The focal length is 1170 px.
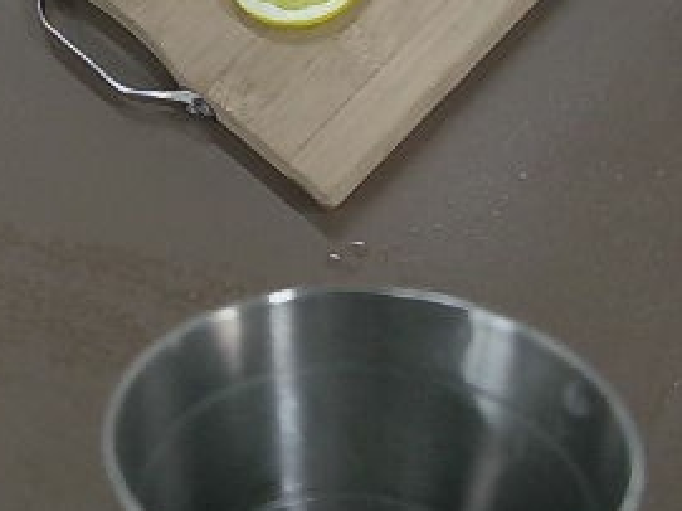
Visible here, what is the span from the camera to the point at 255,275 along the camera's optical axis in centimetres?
42.4

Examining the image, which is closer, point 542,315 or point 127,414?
point 127,414

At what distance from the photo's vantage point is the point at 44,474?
40.7 centimetres

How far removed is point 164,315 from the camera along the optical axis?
0.422 meters

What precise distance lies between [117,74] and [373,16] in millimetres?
104

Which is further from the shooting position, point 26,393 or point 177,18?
point 177,18

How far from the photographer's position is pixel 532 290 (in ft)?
1.354

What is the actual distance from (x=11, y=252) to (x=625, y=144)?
0.754 feet

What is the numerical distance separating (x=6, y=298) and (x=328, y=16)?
15.9 centimetres

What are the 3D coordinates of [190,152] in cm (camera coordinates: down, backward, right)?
(-3.9, -44.4, -5.8)

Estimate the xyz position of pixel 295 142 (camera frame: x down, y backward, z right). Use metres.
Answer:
(-0.041, -0.421, -0.016)

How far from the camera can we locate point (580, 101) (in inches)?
17.11

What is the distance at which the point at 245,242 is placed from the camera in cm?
42.9

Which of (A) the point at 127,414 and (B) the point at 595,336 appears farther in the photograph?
(B) the point at 595,336

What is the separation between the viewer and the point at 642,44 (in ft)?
1.444

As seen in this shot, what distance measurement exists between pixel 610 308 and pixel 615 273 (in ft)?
0.042

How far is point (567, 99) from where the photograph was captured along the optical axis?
1.429 feet

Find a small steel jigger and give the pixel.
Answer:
(373, 504)
